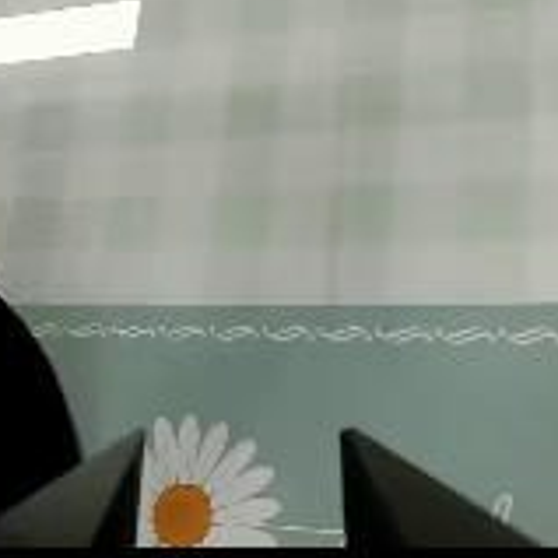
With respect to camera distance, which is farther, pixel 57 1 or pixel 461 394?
pixel 57 1

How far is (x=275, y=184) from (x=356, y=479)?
37.2 cm

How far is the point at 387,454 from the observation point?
0.585ft

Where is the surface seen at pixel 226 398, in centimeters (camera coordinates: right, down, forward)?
(-3.2, 7.4, 49.4)

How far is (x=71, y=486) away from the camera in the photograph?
0.15 meters

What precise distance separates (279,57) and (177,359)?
22.1 centimetres

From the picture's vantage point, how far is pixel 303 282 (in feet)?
1.66

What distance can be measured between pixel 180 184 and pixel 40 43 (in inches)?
7.29

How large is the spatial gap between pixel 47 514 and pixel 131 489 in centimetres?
3.7

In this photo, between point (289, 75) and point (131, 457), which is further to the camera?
point (289, 75)

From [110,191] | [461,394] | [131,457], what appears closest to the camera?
[131,457]

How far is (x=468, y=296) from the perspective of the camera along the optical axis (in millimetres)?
473

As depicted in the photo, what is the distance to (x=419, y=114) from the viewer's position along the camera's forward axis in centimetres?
52.0

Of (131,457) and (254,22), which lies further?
(254,22)

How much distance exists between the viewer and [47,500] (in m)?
0.15

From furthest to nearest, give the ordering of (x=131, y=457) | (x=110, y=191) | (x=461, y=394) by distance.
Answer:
(x=110, y=191) > (x=461, y=394) > (x=131, y=457)

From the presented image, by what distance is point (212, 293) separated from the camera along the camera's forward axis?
1.709ft

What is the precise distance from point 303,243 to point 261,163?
0.221ft

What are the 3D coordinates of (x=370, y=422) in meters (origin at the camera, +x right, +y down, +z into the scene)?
(0.052, 0.083, 0.463)

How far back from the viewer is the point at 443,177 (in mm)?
501

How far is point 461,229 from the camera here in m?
0.49

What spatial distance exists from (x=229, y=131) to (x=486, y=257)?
0.639 feet

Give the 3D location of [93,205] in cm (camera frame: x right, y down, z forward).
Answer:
(-13.2, -5.2, 56.6)
